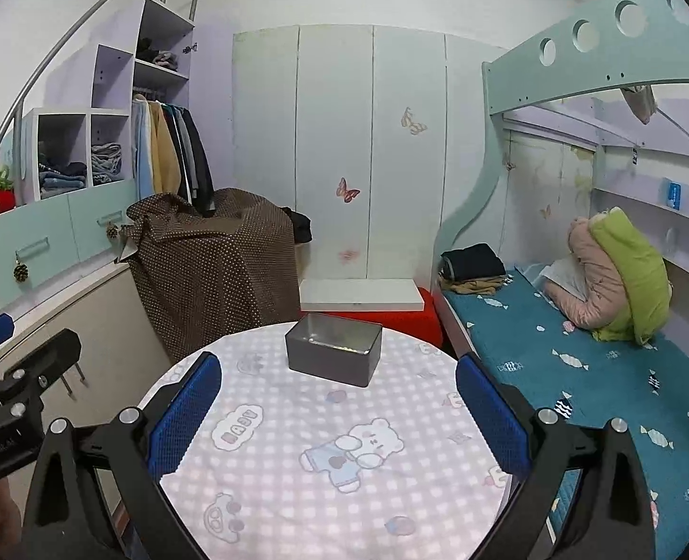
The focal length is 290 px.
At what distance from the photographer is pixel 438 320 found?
138.5 centimetres

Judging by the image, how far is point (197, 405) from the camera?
87 mm

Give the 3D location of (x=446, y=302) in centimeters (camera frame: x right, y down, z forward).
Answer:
(50.0, 11.0, 137.9)

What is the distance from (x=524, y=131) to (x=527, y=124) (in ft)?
0.192

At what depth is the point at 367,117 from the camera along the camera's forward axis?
4.428 feet

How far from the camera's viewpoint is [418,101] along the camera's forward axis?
1.299 metres

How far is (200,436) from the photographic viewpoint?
0.336 m

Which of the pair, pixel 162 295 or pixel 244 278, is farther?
pixel 162 295

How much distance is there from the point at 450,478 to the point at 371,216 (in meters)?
1.402

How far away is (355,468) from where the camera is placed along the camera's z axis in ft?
1.012

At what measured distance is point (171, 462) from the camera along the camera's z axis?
6.3cm

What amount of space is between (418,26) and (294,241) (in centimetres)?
138.6

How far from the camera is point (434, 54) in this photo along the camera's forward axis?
3.868 feet

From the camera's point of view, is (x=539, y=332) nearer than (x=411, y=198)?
Yes

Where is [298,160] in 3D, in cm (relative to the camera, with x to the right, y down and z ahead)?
(-24.3, -62.8, 144.7)

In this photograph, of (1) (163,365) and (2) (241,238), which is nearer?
(2) (241,238)

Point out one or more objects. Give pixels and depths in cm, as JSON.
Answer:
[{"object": "box", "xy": [333, 353], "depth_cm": 44.4}, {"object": "teal sheet", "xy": [576, 344], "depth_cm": 91.4}, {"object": "table", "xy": [329, 463], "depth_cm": 31.7}, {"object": "white board", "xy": [362, 303], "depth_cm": 140.2}]

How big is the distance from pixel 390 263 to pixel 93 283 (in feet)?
4.712
